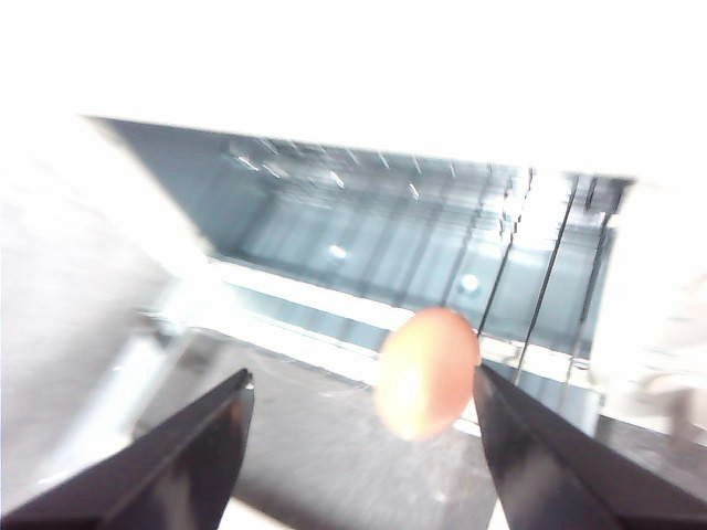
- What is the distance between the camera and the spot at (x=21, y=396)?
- 39.5cm
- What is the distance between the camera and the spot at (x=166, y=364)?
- 37.6cm
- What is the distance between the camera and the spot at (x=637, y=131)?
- 12.0cm
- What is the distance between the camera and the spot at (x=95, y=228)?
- 49.1cm
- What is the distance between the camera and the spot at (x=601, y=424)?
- 27.8cm
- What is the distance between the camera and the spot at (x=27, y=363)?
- 41.4cm
